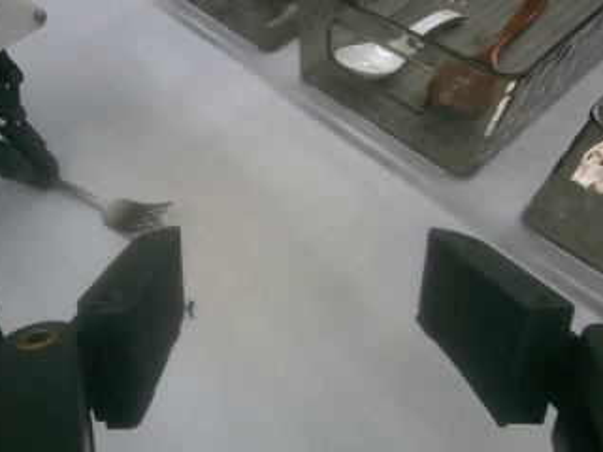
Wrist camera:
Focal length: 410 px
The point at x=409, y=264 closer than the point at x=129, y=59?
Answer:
Yep.
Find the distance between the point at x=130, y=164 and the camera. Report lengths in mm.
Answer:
From the lens, the point at x=130, y=164 is about 277 mm away.
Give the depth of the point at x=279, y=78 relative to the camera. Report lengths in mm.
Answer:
The point at x=279, y=78 appears at a camera distance of 322 mm.
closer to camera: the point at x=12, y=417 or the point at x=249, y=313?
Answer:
Looking at the point at x=12, y=417 and the point at x=249, y=313, what sits nearer the lens is the point at x=12, y=417.
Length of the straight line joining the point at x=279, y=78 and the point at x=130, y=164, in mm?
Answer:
The point at x=279, y=78 and the point at x=130, y=164 are 133 mm apart.
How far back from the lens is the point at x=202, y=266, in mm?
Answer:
Along the camera's viewing axis, the point at x=202, y=266 is 233 mm out.
